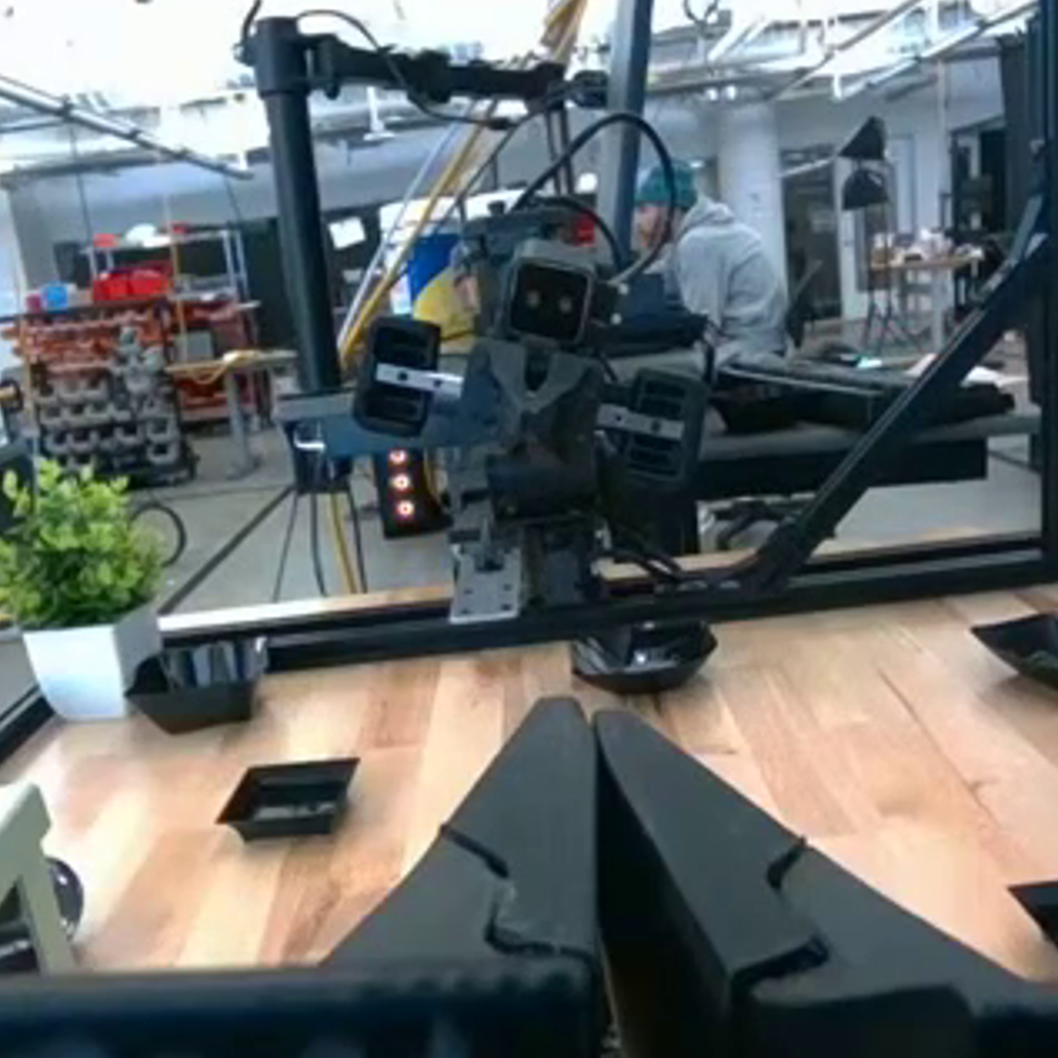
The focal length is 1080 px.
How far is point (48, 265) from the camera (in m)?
3.779
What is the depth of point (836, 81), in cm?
340.2
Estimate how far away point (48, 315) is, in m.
3.635
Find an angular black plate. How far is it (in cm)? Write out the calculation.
Pixel: (288, 792)
Endpoints: (224, 805), (343, 795)
Size in pixels = sqrt((343 - 224)**2 + (805 - 795)**2) = 119 px
Physical size ~ 5.1 cm
Distance from the camera = focal length * physical size / size in pixels = 1080 * 5.1 / 119 = 46.3 cm
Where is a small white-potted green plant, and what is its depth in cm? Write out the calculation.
Pixel: (75, 569)
Endpoints: (60, 714), (79, 472)
Size in pixels = sqrt((79 - 60)**2 + (714 - 472)**2) = 243 px
Physical size ~ 12.9 cm
Distance from the camera = focal length * physical size / size in pixels = 1080 * 12.9 / 243 = 57.3 cm
